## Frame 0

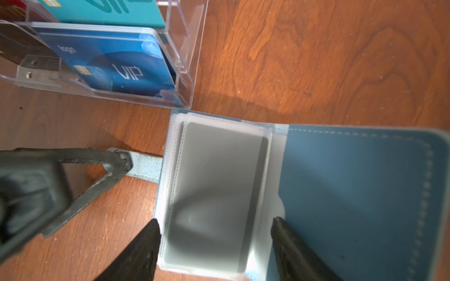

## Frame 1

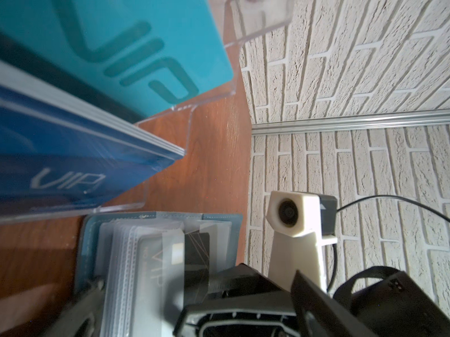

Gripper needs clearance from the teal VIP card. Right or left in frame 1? Right
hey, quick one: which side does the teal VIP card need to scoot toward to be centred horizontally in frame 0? Right
